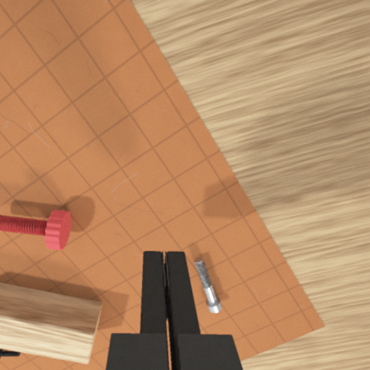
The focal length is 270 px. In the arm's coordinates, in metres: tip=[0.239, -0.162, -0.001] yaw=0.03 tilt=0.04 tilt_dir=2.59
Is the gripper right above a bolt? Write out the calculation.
Bolt: pixel (207, 285)
Spot straight below the gripper: (162, 225)
Gap right in the image ≈ 0.039 m
Gap up in the image ≈ -0.049 m
Image right, in the arm's axes = (cos(yaw), sin(yaw)) = (cos(0.03), sin(0.03)) = (1.000, 0.030)
Image up, in the arm's axes = (-sin(yaw), cos(yaw)) = (-0.030, 1.000)
Move = gap right * image right + gap up * image up = 0.039 * (1.000, 0.030) + (-0.049) * (-0.030, 1.000) = (0.040, -0.048) m
New position = tip + move = (0.239, -0.162) + (0.040, -0.048) = (0.279, -0.210) m
Length of the move = sqrt(0.040^2 + (-0.048)^2) = 0.062 m
Lined up (within 0.02 m)? 0.062 >= 0.02, so no
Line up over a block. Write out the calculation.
Block: pixel (32, 322)
Spot straight below the gripper: (162, 225)
Gap right in the image ≈ -0.099 m
Gap up in the image ≈ -0.070 m
Image right, in the arm's axes = (cos(yaw), sin(yaw)) = (cos(0.03), sin(0.03)) = (1.000, 0.030)
Image up, in the arm's axes = (-sin(yaw), cos(yaw)) = (-0.030, 1.000)
Move = gap right * image right + gap up * image up = -0.099 * (1.000, 0.030) + (-0.070) * (-0.030, 1.000) = (-0.097, -0.073) m
New position = tip + move = (0.239, -0.162) + (-0.097, -0.073) = (0.142, -0.235) m
Length of the move = sqrt((-0.097)^2 + (-0.073)^2) = 0.121 m
Lined up before the move (within 0.02 m)? 0.121 >= 0.02, so no
